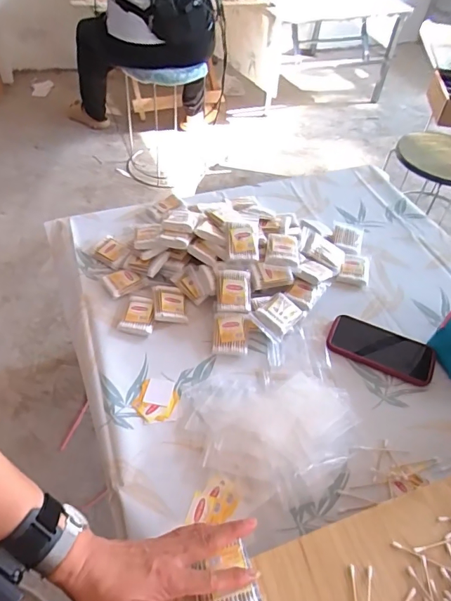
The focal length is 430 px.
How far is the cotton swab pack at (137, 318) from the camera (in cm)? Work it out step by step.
Opposite edges: (135, 295), (135, 334)
Actual size across the line of sight ≈ 6.6 cm
Size in the image = 334 - 295 = 39 px
Depth = focal length · actual size / size in the image = 430 · 6.6 / 39 = 72.8 cm
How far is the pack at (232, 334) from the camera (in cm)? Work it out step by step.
Opposite edges: (229, 313), (229, 354)
Actual size across the line of sight ≈ 6.9 cm
Size in the image = 354 - 313 = 41 px
Depth = focal length · actual size / size in the image = 430 · 6.9 / 41 = 72.4 cm
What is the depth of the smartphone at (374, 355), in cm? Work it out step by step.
Opposite edges: (329, 331), (434, 370)
Actual size across the line of sight ≈ 18.9 cm
Size in the image = √((434 - 329)² + (370 - 331)²) = 112 px
Depth = focal length · actual size / size in the image = 430 · 18.9 / 112 = 72.6 cm
